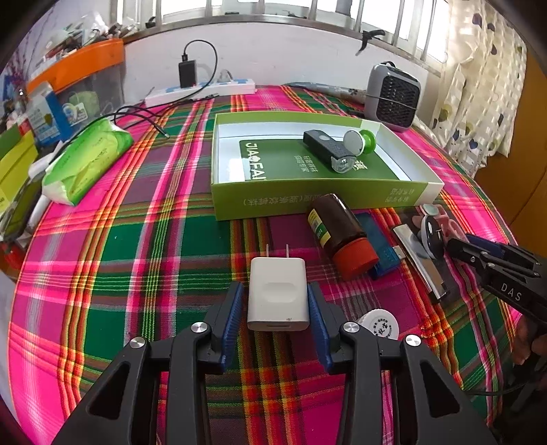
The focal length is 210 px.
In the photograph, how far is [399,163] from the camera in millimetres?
239

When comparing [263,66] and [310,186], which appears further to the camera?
[263,66]

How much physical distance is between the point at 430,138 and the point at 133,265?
63.1 centimetres

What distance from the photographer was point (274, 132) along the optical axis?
24.9 cm

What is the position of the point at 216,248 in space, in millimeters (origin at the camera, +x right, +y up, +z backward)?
(-40, -11, -146)

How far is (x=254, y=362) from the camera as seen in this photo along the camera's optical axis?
10.0cm

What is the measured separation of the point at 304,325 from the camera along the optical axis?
10.2 cm

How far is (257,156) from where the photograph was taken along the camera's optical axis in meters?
0.22

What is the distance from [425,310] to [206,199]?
0.661 feet

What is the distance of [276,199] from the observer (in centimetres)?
15.1

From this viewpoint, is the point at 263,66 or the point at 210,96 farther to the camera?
the point at 263,66

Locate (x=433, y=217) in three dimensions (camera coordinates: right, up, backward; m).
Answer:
(0.149, 0.014, -0.154)

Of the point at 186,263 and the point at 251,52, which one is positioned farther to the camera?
the point at 251,52

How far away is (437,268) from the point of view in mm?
147

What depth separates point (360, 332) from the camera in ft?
0.23

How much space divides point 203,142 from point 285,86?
1.278 ft

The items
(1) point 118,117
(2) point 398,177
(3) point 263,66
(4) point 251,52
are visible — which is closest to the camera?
(2) point 398,177

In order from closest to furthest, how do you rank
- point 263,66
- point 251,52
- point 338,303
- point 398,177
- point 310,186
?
point 338,303 < point 310,186 < point 398,177 < point 251,52 < point 263,66

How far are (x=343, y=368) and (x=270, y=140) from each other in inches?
9.62

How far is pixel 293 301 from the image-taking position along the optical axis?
10.5 centimetres

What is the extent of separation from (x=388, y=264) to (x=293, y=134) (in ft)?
0.67

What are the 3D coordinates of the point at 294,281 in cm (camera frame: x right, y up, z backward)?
(1.1, -2.6, -11.1)

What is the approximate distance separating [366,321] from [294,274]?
50 mm
